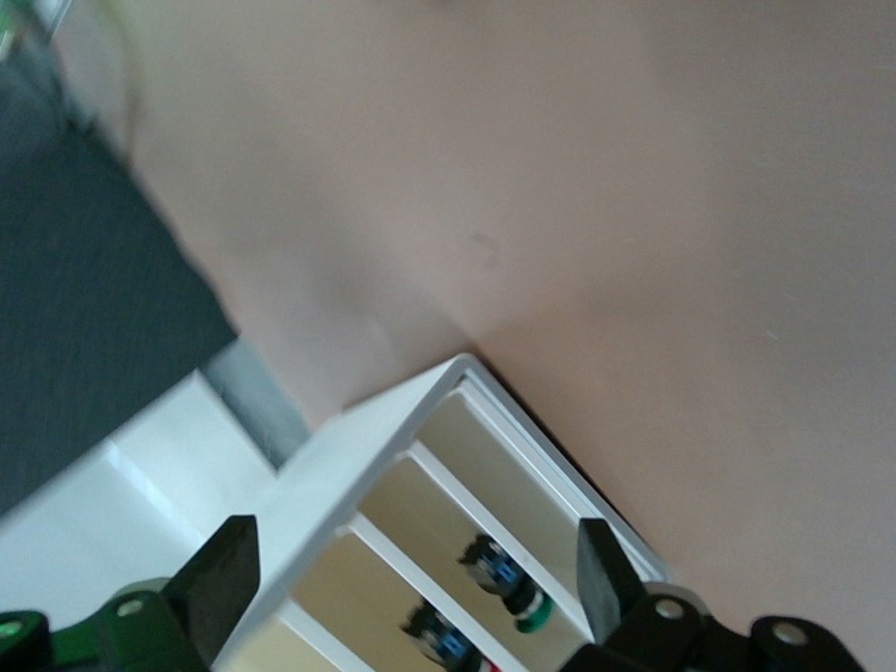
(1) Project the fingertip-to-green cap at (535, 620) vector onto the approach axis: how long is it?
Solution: around 24.6 cm
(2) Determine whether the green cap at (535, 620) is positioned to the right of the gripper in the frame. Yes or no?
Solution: yes
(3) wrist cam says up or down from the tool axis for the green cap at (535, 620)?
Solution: down
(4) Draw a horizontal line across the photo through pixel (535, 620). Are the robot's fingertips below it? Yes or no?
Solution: no
